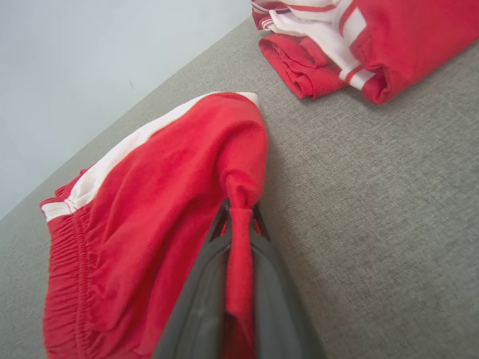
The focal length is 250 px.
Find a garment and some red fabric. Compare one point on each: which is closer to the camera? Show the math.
Garment: at (130, 215), depth ≈ 13.3 cm
Red fabric: at (307, 71), depth ≈ 16.3 cm
Depths: 13.3 < 16.3
Closer: garment
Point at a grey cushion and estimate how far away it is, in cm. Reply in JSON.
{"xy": [416, 198], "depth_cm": 10.8}
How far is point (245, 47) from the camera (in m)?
0.266
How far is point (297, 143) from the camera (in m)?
0.153
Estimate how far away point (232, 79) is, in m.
0.233
